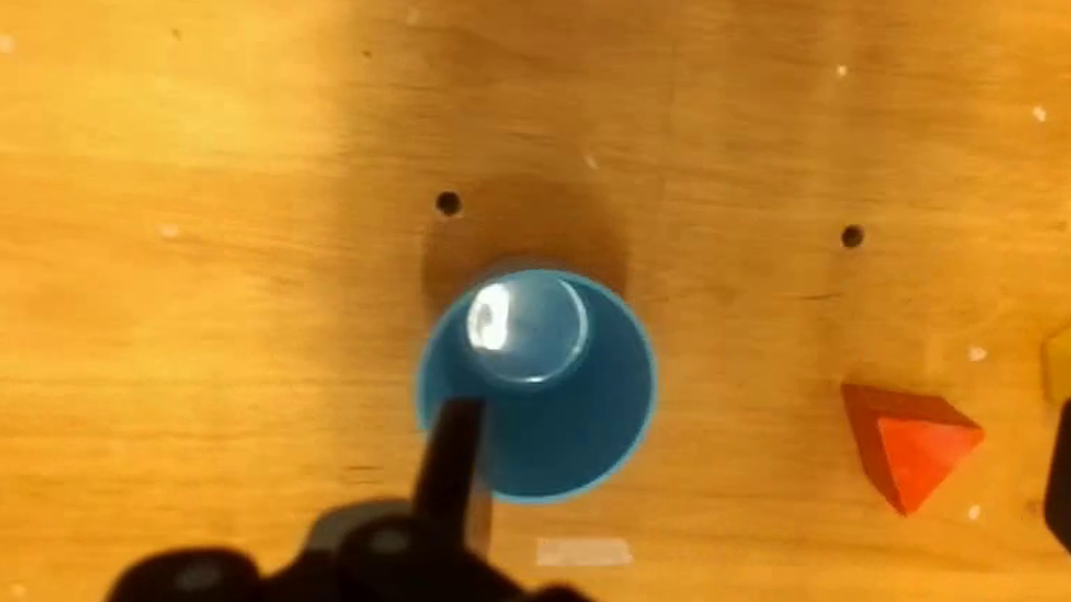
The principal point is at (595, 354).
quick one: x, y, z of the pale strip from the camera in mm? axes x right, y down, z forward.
-3, 84, 447

